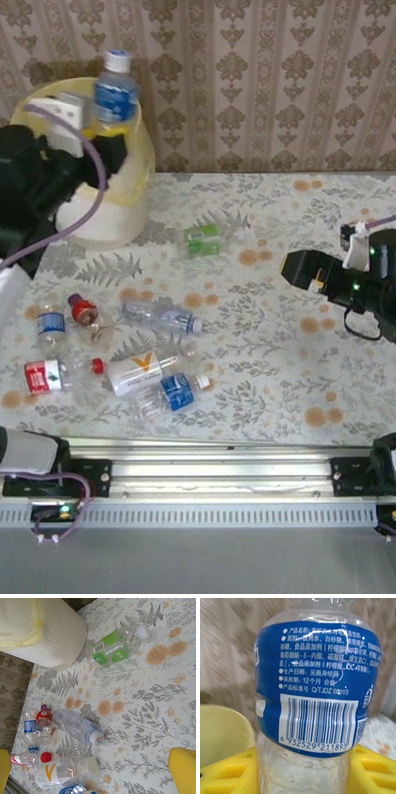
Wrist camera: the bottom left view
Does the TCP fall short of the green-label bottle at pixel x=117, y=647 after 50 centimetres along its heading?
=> No
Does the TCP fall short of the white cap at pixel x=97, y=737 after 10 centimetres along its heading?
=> Yes
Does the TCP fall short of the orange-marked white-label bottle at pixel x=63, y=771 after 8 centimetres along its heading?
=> Yes
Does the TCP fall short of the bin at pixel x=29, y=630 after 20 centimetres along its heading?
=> Yes
